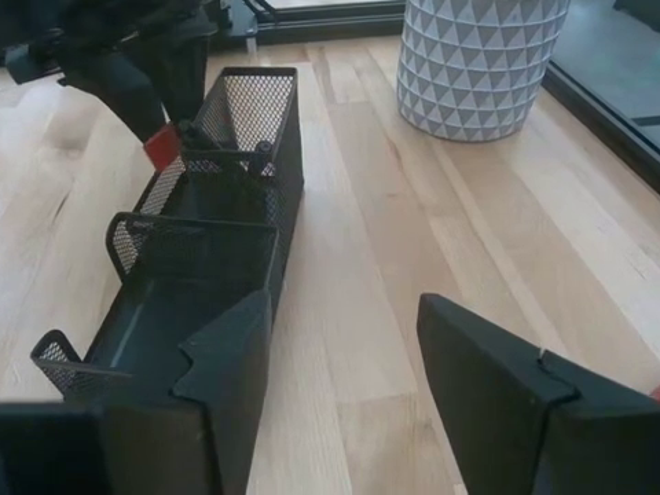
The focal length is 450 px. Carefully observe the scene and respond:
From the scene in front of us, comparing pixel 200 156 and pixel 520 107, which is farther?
pixel 520 107

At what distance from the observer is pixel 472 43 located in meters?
0.351

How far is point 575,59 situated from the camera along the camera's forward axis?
239.4 cm

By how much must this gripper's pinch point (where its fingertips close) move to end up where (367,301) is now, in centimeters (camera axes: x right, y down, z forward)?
(1.9, 1.7, 18.1)

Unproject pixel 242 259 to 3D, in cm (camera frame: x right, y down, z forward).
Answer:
(-5.6, 0.7, 28.3)

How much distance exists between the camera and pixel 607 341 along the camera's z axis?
10.79 inches

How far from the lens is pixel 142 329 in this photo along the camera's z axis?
27.1cm

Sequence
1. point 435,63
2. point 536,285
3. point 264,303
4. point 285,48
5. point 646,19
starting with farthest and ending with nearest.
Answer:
point 646,19 > point 285,48 > point 435,63 > point 536,285 > point 264,303

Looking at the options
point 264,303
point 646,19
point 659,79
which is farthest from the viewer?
point 646,19

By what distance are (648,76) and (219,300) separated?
2.704 meters

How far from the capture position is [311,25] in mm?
578

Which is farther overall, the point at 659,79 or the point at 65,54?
the point at 659,79

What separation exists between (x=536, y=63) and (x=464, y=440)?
0.370 metres

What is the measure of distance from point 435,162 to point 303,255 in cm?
15.8

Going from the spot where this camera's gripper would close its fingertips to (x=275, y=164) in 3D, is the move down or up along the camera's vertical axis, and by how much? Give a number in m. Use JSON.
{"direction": "up", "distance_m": 0.067}

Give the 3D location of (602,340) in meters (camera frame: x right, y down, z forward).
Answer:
(0.163, 0.056, 0.274)

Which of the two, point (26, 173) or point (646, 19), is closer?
point (26, 173)

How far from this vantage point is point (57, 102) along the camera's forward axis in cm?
47.0

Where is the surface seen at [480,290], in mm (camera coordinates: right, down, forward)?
(99, 29, 299)

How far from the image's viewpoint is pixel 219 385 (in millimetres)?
61

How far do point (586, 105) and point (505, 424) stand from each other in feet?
1.519

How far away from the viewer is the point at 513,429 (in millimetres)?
70

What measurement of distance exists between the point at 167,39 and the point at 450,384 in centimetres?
24.7

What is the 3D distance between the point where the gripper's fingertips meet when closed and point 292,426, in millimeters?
147

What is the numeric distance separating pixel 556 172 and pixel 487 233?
107 millimetres

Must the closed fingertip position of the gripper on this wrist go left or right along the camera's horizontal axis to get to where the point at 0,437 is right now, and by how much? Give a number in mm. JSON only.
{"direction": "left", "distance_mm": 30}

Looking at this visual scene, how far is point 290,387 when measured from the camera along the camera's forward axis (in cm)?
24.9
